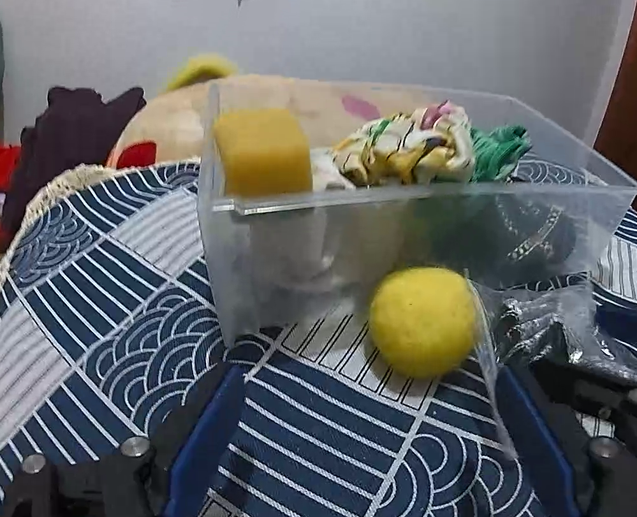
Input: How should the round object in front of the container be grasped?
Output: Gently, from opposite sides.
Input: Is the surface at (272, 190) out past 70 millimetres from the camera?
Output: Yes
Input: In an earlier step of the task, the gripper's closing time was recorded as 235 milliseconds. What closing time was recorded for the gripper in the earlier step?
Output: 235 milliseconds
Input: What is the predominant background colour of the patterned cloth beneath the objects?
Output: The patterned cloth is predominantly navy blue.
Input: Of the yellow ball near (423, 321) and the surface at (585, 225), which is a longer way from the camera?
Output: Looks like the surface at (585, 225).
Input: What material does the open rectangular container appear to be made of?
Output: The container appears to be made of clear plastic.
